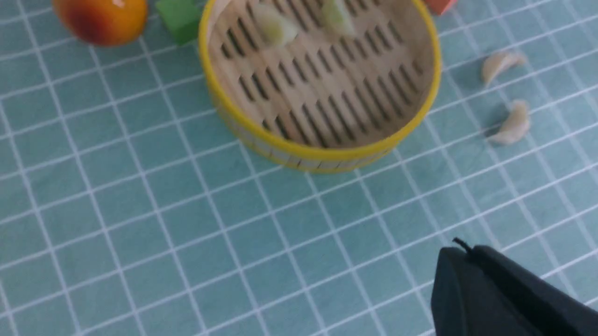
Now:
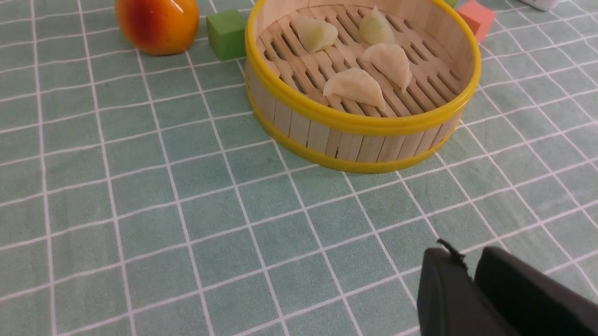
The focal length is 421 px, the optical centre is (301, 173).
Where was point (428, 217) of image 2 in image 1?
[380, 215]
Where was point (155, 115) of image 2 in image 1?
[120, 118]
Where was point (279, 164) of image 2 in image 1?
[246, 168]
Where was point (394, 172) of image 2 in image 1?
[353, 171]
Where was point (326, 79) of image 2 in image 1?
[287, 79]
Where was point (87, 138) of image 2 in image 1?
[59, 149]
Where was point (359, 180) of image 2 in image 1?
[321, 181]
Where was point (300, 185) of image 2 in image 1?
[266, 189]
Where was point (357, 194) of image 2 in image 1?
[318, 195]
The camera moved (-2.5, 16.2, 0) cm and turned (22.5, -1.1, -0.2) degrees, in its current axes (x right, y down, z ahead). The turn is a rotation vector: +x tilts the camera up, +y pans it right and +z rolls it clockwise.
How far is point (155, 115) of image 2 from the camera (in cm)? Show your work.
Match in image 1: (120, 118)
Lens distortion: small
Without the rotation = (120, 118) rotated by (-22.5, 1.1, 0.2) degrees = (125, 285)
Shift in y = 285 - 115 = 170 px
Pixels from centre = 285 - 173 = 112 px
Depth = (focal length · move down - pixels from centre · move ahead) / shift = (421 · 16.2 - 112 · 0) / 170 = (6820.2 - 0) / 170 = 6820.2 / 170 = 40.1 cm
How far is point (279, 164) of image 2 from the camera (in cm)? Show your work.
Match in image 1: (246, 168)
Lens distortion: small
Without the rotation = (246, 168) rotated by (-22.5, 1.1, 0.2) degrees = (250, 341)
Shift in y = 341 - 164 = 177 px
Pixels from centre = 341 - 173 = 168 px
Depth = (focal length · move down - pixels from centre · move ahead) / shift = (421 · 16.2 - 168 · 0) / 177 = (6820.2 - 0) / 177 = 6820.2 / 177 = 38.5 cm
